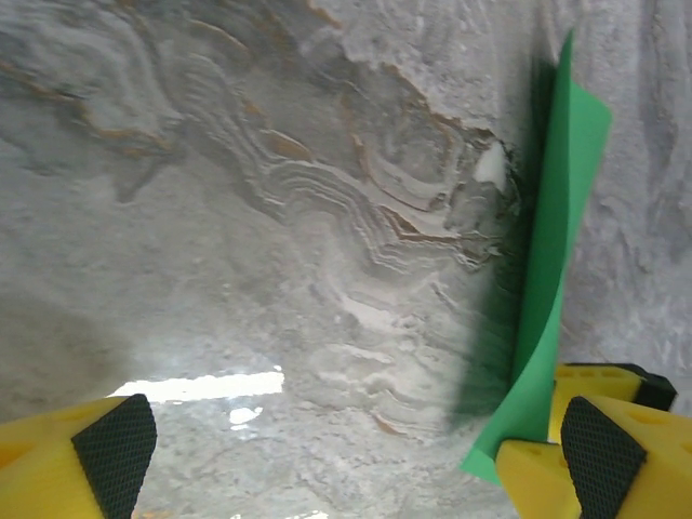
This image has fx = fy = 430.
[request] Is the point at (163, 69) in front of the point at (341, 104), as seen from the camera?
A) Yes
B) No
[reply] A
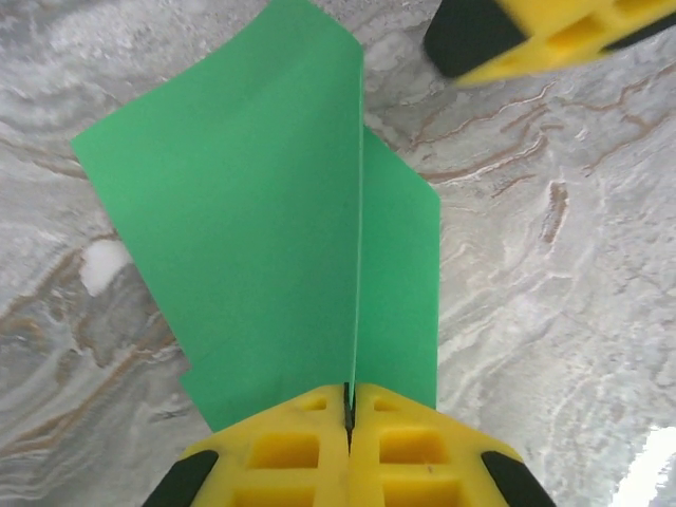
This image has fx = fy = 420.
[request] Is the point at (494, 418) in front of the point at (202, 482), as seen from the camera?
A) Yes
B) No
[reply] B
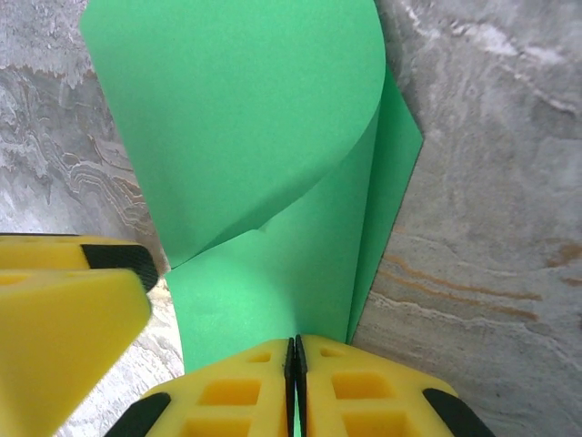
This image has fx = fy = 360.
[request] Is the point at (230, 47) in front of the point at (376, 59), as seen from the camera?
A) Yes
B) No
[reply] B
